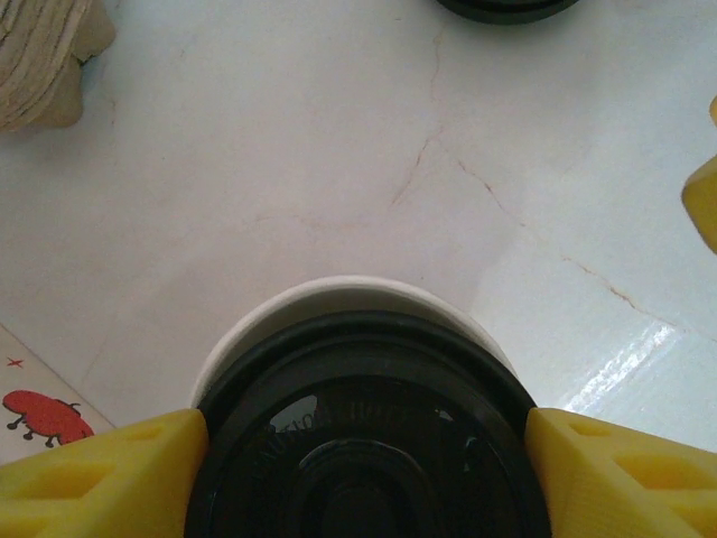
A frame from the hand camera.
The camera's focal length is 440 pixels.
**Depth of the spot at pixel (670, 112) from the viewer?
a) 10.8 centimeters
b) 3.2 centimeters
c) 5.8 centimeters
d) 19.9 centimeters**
d

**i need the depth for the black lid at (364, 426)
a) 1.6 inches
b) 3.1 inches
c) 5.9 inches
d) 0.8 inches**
b

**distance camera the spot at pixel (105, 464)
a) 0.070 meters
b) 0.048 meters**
a

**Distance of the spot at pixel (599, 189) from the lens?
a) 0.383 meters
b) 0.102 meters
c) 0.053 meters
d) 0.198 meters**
d

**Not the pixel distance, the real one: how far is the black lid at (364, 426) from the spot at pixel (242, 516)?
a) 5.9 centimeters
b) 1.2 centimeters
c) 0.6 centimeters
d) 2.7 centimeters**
d

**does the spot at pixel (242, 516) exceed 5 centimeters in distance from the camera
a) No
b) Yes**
b

